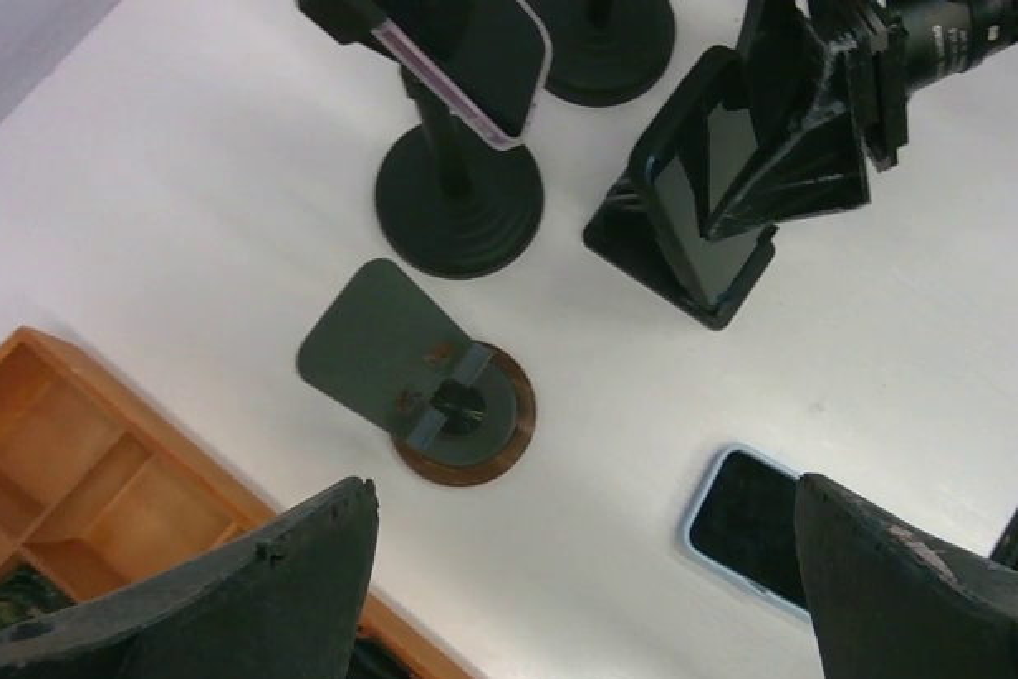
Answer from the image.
### open gripper how much for the phone stand at x=432, y=385?
approximately 7 cm

